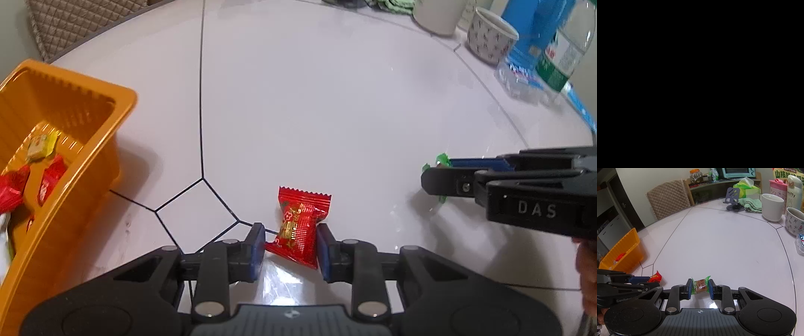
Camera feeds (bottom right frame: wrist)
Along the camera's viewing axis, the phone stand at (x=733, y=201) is 13.5 inches out.
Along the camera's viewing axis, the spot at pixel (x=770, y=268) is 6.7 inches out.
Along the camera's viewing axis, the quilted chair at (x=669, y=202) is 37.7 inches out.
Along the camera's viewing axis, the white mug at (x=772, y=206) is 8.9 inches out.
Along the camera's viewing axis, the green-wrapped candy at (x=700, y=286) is 5.3 inches out.
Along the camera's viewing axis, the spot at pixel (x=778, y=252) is 7.4 inches out.
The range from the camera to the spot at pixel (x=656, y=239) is 14.5 inches.
